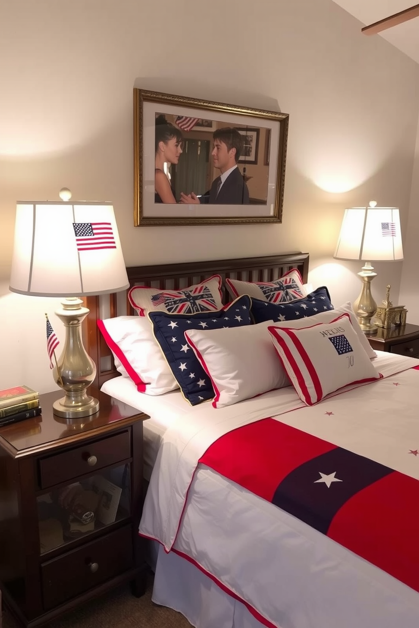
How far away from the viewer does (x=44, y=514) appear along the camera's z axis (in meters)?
1.74

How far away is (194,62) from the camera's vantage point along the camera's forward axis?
2465mm

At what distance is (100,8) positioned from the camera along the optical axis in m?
2.11

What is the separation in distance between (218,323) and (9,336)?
33.6 inches

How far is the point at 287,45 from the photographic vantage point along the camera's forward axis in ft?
9.34

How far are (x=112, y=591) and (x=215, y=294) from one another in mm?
1344

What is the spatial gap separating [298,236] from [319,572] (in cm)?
216

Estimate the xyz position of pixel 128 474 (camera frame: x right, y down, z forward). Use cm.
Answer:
(-30, 59, 193)

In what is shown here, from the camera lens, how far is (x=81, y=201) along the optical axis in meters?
1.98

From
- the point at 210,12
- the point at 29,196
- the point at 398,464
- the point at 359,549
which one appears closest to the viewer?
the point at 359,549

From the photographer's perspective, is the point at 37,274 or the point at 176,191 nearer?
the point at 37,274

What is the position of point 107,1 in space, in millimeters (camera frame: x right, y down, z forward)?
(-411, -1267, 2127)

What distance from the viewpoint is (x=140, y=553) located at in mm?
1994

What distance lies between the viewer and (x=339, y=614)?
131cm

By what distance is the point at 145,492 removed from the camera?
6.65 ft

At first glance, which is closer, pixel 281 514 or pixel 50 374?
pixel 281 514

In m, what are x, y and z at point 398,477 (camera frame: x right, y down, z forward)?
(0.55, 0.48, 1.53)

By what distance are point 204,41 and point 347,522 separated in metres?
2.17

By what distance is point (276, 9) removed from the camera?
274 centimetres

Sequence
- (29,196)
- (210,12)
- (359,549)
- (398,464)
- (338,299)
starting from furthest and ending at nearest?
1. (338,299)
2. (210,12)
3. (29,196)
4. (398,464)
5. (359,549)

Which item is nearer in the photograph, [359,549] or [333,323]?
[359,549]

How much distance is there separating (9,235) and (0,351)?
1.51 ft

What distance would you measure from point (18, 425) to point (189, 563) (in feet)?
2.53
